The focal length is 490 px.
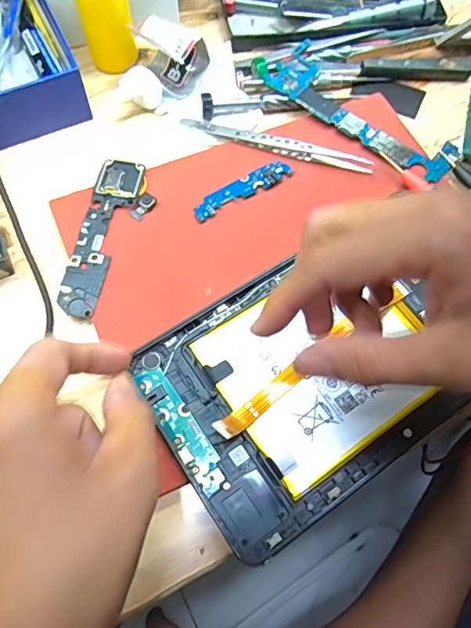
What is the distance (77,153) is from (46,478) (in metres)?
0.25

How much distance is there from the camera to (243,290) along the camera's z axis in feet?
0.95

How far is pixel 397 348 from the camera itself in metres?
0.18

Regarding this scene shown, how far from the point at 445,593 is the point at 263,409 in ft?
1.01

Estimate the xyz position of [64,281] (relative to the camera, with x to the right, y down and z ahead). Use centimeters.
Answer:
(-10.1, -1.9, 29.0)

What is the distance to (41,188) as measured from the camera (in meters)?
0.32

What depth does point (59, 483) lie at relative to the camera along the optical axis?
0.16 metres

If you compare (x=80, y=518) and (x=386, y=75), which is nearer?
(x=80, y=518)

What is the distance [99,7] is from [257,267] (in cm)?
21.0

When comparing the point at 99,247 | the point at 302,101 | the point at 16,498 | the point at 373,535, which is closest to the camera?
the point at 16,498

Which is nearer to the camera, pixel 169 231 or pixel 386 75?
pixel 169 231

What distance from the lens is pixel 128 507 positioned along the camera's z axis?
16.8 centimetres

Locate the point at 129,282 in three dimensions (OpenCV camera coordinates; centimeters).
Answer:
(-6.3, -1.9, 29.2)

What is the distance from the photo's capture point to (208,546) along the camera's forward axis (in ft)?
0.80

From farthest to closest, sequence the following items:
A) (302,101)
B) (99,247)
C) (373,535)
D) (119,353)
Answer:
(373,535) → (302,101) → (99,247) → (119,353)

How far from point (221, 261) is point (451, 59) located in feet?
0.84

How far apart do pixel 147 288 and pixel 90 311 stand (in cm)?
3.5

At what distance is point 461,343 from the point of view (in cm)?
17.4

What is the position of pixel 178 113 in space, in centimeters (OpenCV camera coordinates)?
(-4.0, -14.2, 34.8)

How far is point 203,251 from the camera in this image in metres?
0.30

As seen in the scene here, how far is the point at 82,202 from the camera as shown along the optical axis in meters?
0.31

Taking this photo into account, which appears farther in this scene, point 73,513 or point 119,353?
point 119,353

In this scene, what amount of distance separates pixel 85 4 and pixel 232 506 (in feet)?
1.08
